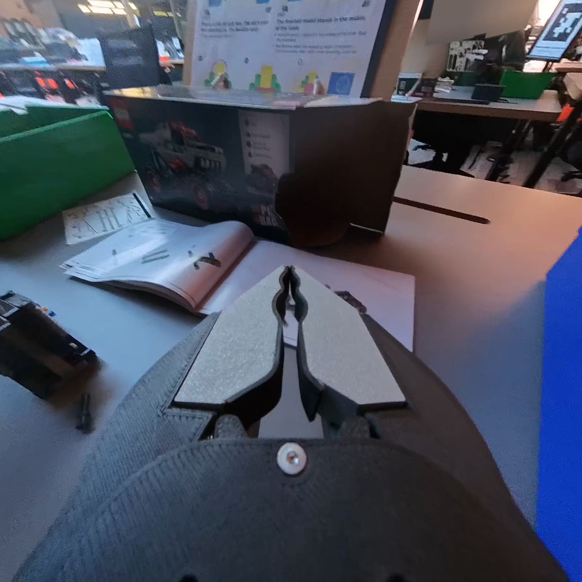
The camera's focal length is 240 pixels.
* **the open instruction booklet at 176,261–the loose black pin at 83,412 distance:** 13.9cm.
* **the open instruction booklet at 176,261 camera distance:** 24.3cm.
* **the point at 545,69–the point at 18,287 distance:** 281.2cm.
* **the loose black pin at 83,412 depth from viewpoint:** 16.6cm.
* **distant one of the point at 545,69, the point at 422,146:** The point at 422,146.
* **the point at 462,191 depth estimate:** 41.5cm.
